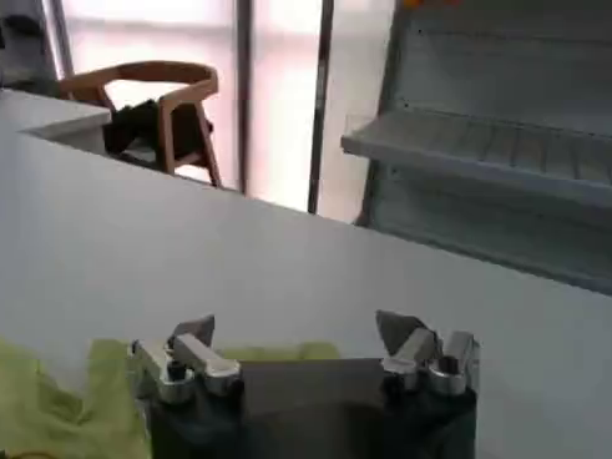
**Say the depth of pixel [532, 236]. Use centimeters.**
118.3cm

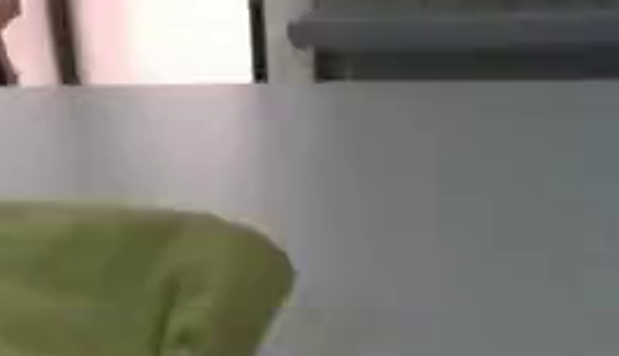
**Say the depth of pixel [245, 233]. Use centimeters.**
25.3cm

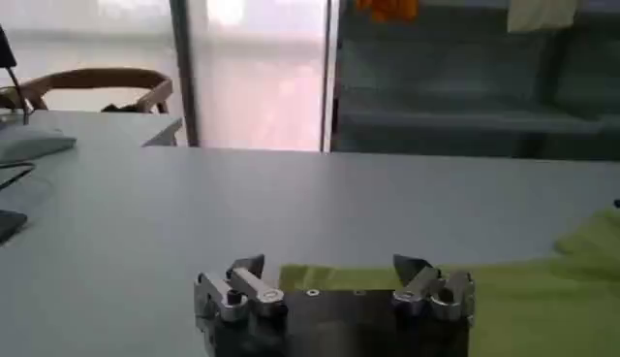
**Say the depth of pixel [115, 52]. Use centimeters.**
154.5cm

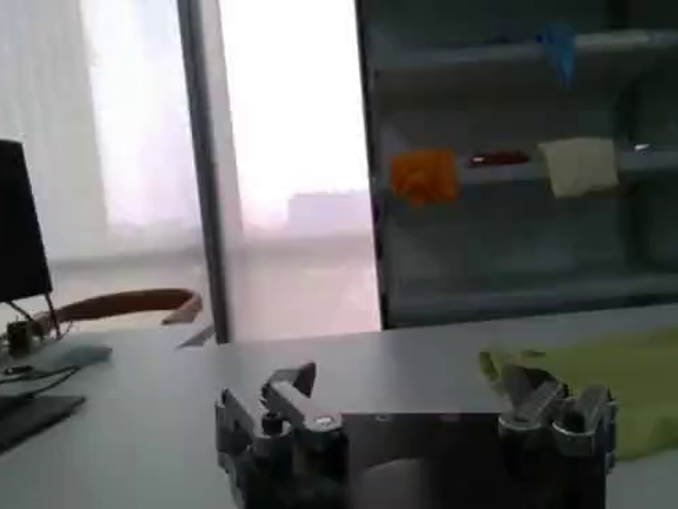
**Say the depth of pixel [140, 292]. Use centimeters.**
189.7cm

